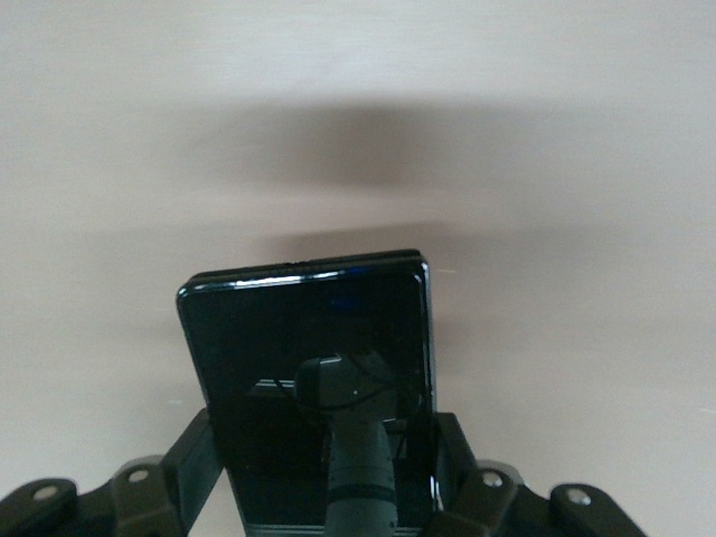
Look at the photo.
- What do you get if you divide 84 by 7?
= Dividing 84 by 7 gives 12.
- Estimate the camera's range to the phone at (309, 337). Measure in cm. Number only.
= 12.6
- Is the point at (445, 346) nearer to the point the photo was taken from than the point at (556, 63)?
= Nope
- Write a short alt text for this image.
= Black phone between dark gripper fingers
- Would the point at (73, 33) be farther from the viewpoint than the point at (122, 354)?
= Nope
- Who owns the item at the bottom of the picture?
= The photo doesn't show who owns it.
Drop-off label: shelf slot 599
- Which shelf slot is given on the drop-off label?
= Slot 599
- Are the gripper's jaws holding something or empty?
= Holding something
